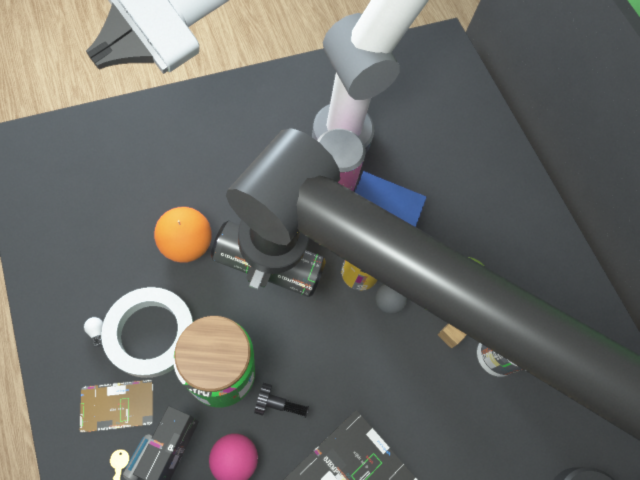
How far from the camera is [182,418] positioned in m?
0.601

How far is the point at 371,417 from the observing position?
70.7 centimetres

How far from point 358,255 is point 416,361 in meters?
0.356

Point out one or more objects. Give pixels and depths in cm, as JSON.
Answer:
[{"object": "bolt", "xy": [277, 403], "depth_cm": 67.6}, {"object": "jar", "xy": [215, 361], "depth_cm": 57.6}]

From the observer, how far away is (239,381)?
587 mm

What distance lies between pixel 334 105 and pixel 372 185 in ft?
0.404

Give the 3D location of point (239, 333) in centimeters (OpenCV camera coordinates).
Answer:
(-8.6, 10.0, 59.0)

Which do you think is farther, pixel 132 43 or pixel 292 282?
pixel 292 282

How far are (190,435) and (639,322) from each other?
0.684 metres

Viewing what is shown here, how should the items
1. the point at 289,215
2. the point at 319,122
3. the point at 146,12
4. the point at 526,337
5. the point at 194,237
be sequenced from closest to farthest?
the point at 526,337 < the point at 289,215 < the point at 146,12 < the point at 194,237 < the point at 319,122

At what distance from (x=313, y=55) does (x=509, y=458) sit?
678mm

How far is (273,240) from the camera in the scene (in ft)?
1.587

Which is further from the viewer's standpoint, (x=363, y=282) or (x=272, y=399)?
(x=363, y=282)

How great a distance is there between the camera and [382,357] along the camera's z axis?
0.738 m

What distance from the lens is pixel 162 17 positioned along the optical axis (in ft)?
1.676

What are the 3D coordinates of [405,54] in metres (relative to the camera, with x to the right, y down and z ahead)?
(0.147, -0.318, 0.942)

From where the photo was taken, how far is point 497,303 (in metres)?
0.400

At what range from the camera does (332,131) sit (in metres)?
0.723
